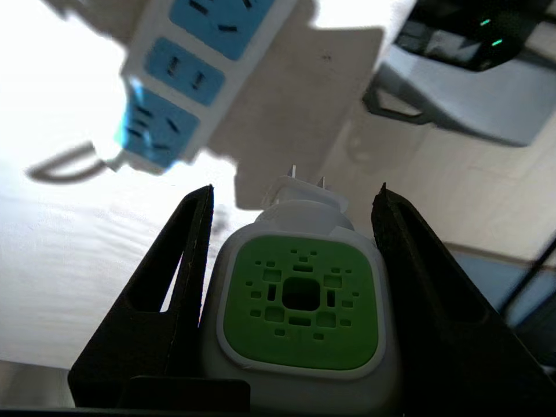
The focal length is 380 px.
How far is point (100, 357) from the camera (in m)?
0.066
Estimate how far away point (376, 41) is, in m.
0.194
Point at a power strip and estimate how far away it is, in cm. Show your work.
Location: (202, 39)
Opposite edges: (133, 38), (231, 101)
Apparent size = sqrt((231 - 133)^2 + (101 - 38)^2) = 117 px
Real size: about 4.9 cm
Depth = focal length * real size / apparent size = 380 * 4.9 / 117 = 15.9 cm
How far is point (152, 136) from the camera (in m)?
0.186
